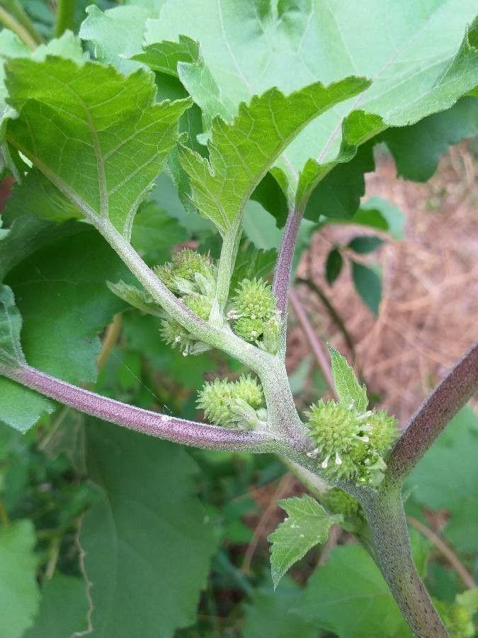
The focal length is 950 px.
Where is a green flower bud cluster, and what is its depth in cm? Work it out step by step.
Position in the image: (191, 292)
Edge pixels: (184, 354), (190, 249)
Size in the image = √((190 - 184)² + (354 - 249)²) = 105 px
Real size ≈ 2.4 cm
Depth = focal length × real size / size in the image = 950 × 2.4 / 105 = 21.7 cm
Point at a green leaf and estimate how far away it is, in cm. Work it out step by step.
Position in the image: (253, 145)
Edge pixels: (192, 200), (354, 77)
Size in the image = √((354 - 192)² + (200 - 77)²) = 203 px
Real size ≈ 4.3 cm
Depth = focal length × real size / size in the image = 950 × 4.3 / 203 = 20.1 cm
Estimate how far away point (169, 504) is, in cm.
30.8
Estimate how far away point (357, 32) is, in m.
0.244
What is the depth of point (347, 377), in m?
0.206
